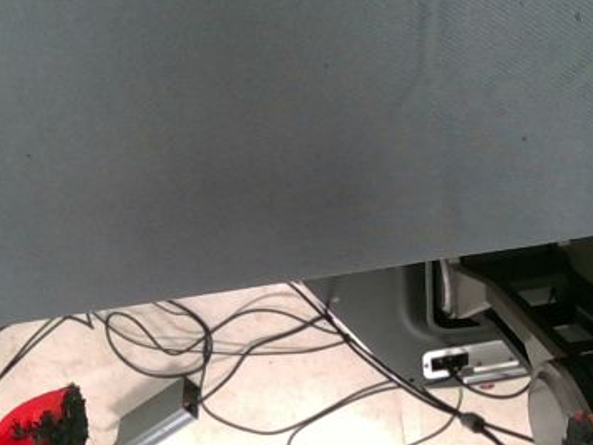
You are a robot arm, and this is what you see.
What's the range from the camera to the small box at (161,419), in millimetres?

It's about 1388 mm away.

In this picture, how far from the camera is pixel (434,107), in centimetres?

Depth: 20.7 cm.

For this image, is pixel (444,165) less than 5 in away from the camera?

no

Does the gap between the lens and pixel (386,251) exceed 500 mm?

no

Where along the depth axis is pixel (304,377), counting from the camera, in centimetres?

About 146.3 cm from the camera.

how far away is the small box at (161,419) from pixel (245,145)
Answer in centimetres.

approx 129.8 cm

